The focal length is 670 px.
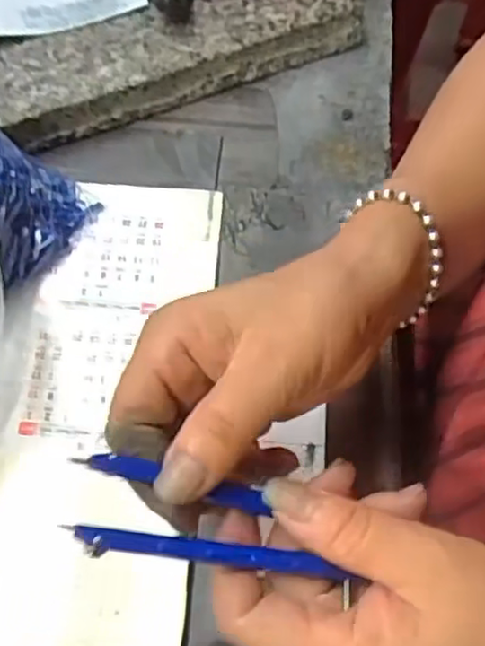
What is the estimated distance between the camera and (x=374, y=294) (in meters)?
0.252

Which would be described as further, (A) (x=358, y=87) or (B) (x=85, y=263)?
(A) (x=358, y=87)

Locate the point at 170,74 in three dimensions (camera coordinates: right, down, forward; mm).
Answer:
(-41, -136, 403)

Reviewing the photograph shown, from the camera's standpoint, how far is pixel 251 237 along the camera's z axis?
0.385m

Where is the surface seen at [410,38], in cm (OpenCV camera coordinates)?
(20.3, -33.5, 87.4)

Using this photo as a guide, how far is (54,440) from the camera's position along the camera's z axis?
0.328 metres

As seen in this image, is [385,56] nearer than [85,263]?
No

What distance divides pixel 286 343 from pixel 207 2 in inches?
10.87

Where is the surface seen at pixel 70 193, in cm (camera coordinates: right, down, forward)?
(-9.5, -6.9, 38.4)

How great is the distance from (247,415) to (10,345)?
17.9 centimetres

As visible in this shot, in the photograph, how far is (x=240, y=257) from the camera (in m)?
0.379

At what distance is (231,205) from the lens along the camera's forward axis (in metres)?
0.394

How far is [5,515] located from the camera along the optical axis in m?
0.313

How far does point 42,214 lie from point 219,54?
5.51 inches

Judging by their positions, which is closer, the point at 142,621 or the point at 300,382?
the point at 300,382

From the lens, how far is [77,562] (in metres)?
0.304

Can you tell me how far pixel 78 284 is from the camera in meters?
0.368

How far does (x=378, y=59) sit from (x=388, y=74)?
0.012m

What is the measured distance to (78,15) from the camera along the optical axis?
0.420 meters

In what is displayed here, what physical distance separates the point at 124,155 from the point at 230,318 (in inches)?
8.00

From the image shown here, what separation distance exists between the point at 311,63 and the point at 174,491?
1.030ft

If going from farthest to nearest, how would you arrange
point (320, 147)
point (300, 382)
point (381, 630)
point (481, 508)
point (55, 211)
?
point (320, 147)
point (55, 211)
point (481, 508)
point (300, 382)
point (381, 630)

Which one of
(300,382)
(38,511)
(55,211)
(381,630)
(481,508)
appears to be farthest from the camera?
(55,211)
